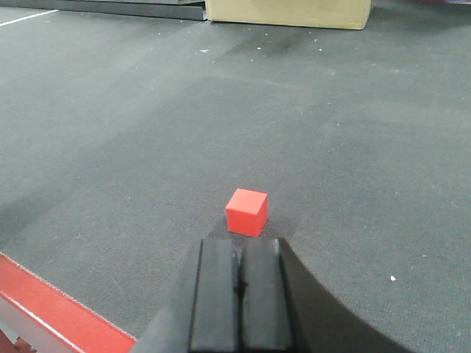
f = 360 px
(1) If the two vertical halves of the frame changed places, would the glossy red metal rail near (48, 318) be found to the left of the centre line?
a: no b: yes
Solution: a
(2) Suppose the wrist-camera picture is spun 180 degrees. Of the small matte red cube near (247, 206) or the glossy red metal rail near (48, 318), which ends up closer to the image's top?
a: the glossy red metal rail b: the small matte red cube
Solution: a
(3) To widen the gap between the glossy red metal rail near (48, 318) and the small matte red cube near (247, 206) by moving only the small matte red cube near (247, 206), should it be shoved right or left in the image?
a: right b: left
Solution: a
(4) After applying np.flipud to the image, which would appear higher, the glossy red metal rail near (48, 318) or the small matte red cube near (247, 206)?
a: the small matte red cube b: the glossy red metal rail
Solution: b
